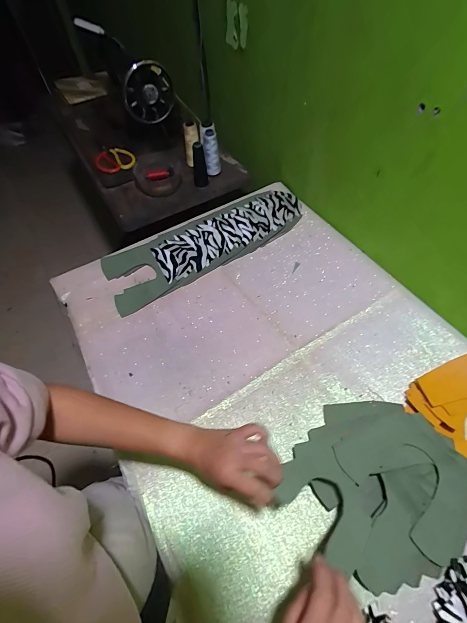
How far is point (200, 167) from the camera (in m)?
0.799
